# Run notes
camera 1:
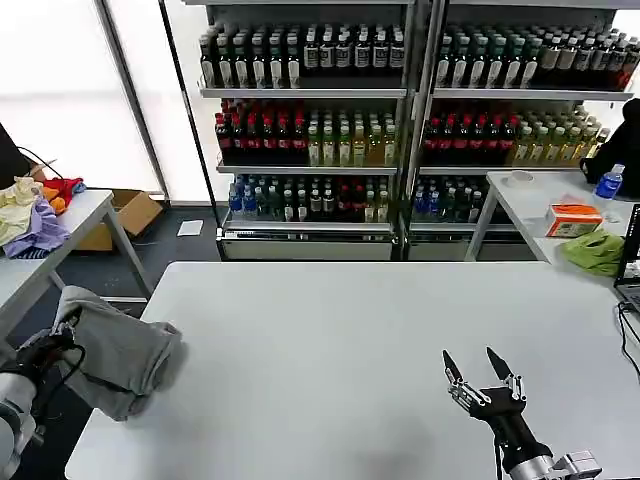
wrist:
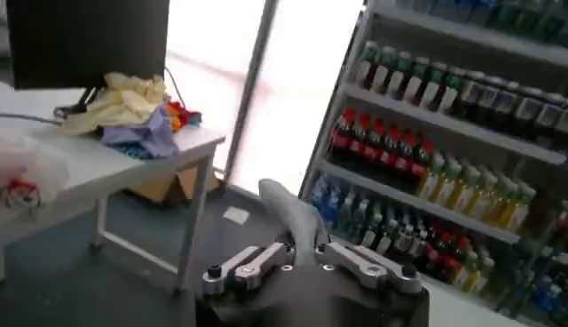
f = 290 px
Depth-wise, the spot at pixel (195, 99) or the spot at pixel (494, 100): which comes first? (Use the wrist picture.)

spot at pixel (494, 100)

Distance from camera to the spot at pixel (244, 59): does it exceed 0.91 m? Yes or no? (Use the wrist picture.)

yes

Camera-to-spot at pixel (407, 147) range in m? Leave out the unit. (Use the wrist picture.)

1.27

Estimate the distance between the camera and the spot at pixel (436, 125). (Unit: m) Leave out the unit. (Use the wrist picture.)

1.49

